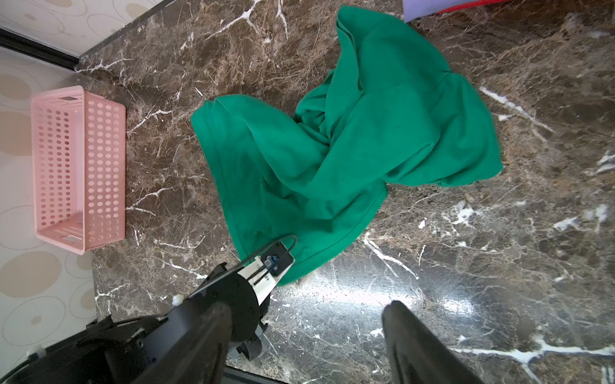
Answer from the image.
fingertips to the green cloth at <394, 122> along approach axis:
18.0 cm
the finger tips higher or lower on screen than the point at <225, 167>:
lower
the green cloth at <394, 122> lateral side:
right
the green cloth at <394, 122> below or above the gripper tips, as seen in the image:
above
